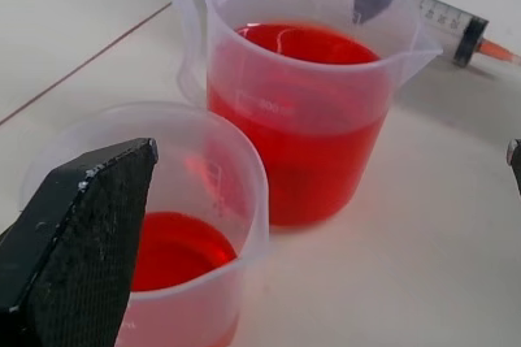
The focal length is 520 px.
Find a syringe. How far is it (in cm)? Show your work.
Location: (456, 29)
Edges: (453, 62), (472, 15)
Size in pixels = √((472 − 453)² + (62 − 15)²) = 51 px
Actual size ≈ 3.4 cm
Distance from the camera = focal length × actual size / size in pixels = 520 × 3.4 / 51 = 34.7 cm
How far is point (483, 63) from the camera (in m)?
0.36
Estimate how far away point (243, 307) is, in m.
0.21
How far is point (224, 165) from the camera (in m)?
0.19
